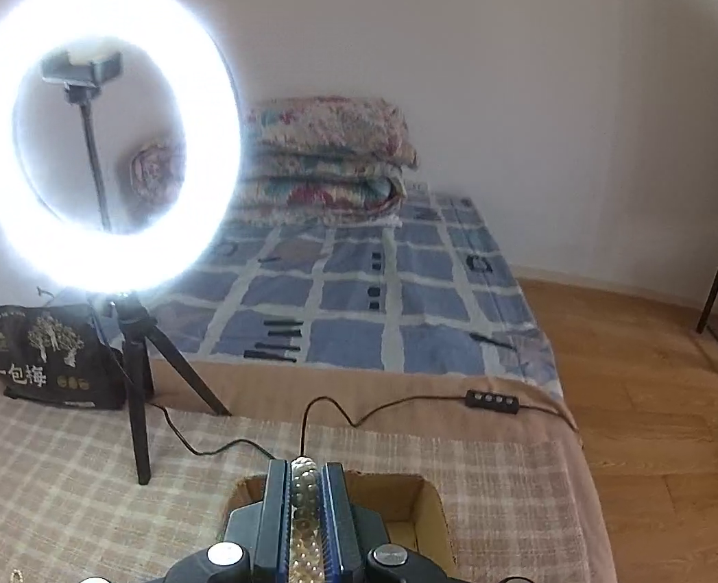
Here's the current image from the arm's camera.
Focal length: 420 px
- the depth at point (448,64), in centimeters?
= 130.5
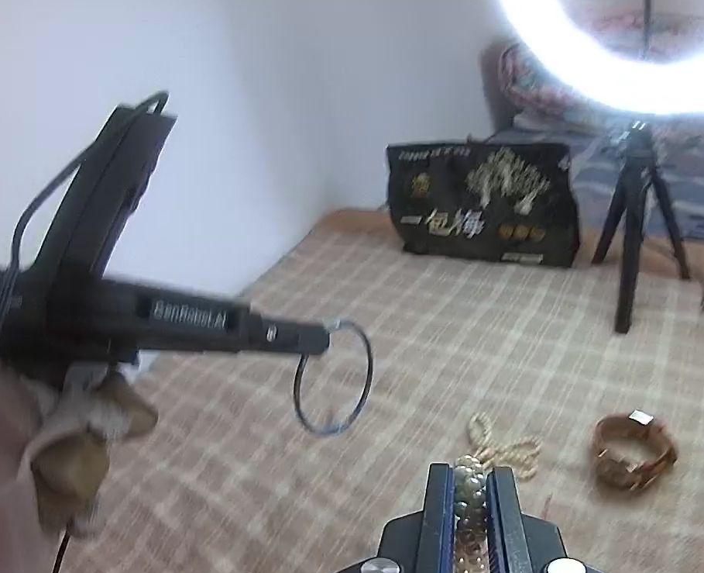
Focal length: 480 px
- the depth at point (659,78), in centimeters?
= 32.1
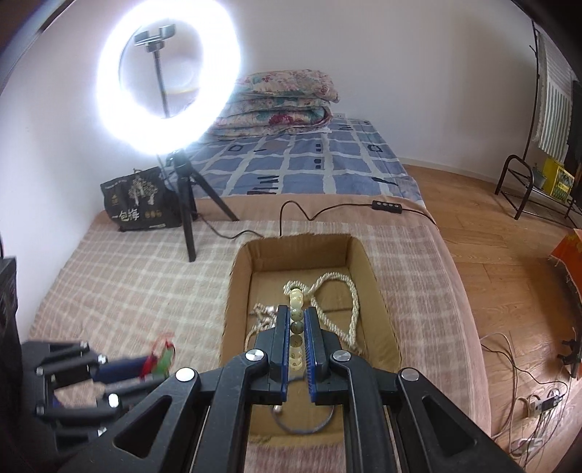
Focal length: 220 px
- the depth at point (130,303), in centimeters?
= 32.5
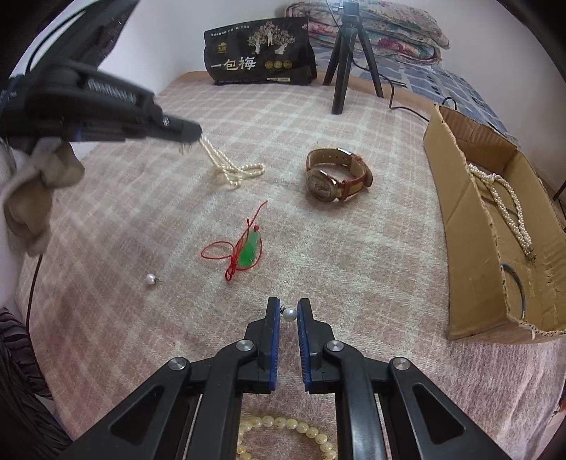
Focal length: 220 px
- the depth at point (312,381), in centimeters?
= 6.3
